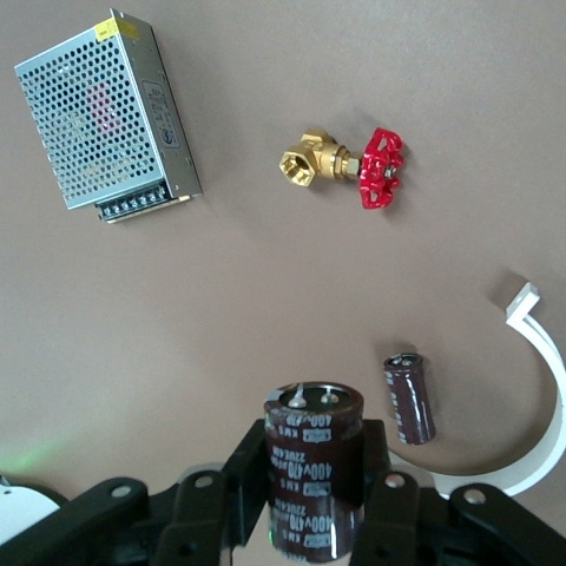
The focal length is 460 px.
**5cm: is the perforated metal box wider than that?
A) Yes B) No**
A)

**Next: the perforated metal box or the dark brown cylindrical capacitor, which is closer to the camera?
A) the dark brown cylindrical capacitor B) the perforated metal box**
A)

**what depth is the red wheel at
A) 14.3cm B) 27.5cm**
B)

